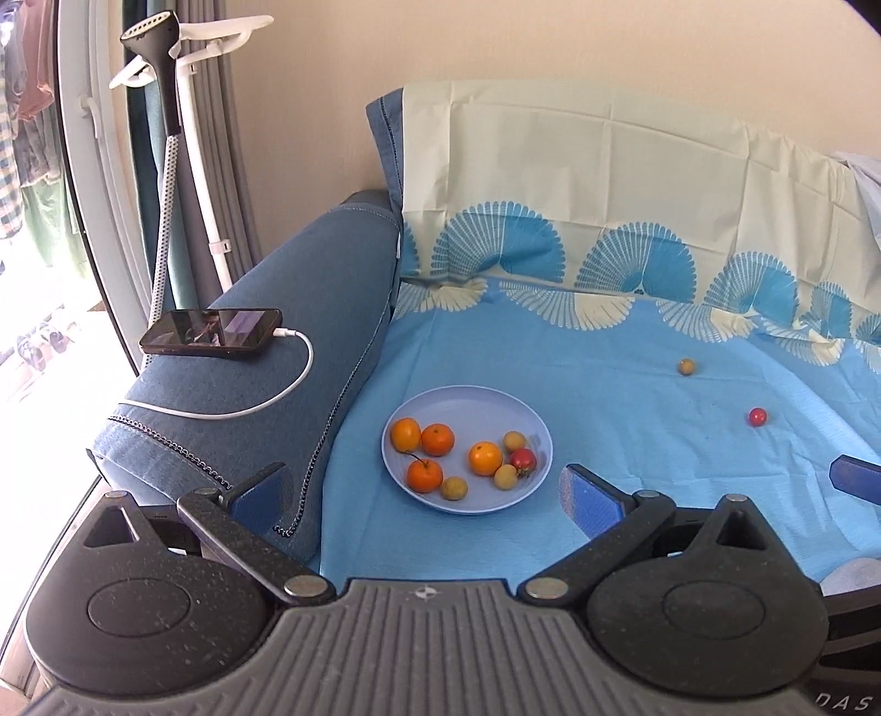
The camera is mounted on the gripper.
To move the phone toward the frame edge it is already nearest, should the wrist yaw left or right? right
If this photo were printed and then turned round through a full circle, which side would the phone be on, left or right? left
